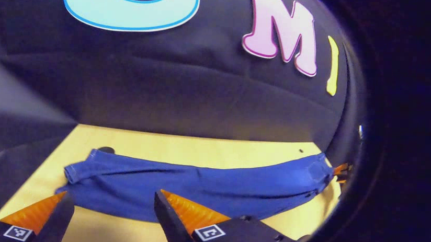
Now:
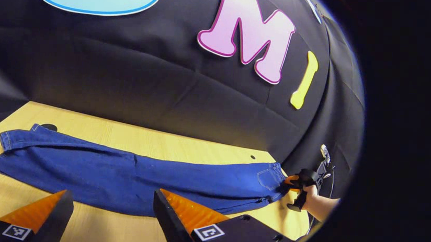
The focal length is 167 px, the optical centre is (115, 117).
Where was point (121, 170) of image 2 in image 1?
[187, 186]
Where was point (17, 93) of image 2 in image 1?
[65, 118]
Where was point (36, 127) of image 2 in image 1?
[94, 153]
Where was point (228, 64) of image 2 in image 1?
[273, 65]
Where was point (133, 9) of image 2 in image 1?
[177, 21]
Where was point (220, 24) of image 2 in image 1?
[259, 25]
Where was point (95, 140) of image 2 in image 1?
[157, 158]
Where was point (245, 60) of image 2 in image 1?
[286, 58]
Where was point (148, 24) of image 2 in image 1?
[192, 35]
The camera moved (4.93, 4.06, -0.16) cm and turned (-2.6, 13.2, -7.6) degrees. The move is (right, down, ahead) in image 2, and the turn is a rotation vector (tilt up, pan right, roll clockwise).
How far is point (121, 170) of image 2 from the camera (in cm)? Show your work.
Same point in image 1: (187, 186)
Lens distortion: too large to triangulate
Depth by eye ≈ 35.7 cm
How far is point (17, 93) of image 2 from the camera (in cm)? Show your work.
Same point in image 1: (65, 118)
Lens distortion: too large to triangulate
Depth by eye ≈ 51.2 cm
